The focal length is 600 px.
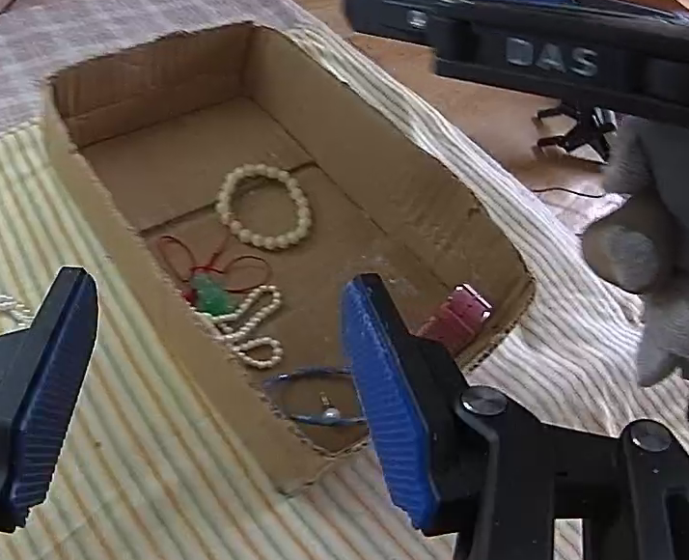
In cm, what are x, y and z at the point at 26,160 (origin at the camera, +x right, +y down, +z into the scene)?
(-19.6, -6.9, 32.5)

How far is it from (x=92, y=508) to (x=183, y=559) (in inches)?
1.80

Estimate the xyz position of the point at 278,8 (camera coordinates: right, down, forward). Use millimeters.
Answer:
(-58, -255, 518)

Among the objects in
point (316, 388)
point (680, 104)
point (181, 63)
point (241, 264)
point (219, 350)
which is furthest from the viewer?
point (181, 63)

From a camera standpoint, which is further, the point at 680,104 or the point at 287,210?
the point at 287,210

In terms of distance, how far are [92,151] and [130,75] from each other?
5.4 cm

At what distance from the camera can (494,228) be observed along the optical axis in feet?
1.085

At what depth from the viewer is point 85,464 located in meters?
0.243

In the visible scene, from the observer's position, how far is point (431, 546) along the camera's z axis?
273 mm

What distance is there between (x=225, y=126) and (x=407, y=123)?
0.494 feet

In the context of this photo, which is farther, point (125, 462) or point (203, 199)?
point (203, 199)

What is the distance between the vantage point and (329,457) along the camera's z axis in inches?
8.76

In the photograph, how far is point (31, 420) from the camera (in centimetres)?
7.5

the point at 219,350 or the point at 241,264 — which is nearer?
the point at 219,350

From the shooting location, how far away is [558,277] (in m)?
0.413

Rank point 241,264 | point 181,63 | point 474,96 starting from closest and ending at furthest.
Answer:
point 241,264 < point 181,63 < point 474,96

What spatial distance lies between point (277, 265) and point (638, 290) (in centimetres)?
21.4

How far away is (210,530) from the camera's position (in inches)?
9.76

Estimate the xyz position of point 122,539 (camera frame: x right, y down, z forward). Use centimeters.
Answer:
(-8.8, 11.8, 23.1)

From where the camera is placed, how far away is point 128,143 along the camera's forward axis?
0.355 m

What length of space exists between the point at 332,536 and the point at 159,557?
0.256ft

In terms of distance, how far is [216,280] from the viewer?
1.048 feet

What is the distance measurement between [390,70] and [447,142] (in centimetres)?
73.1
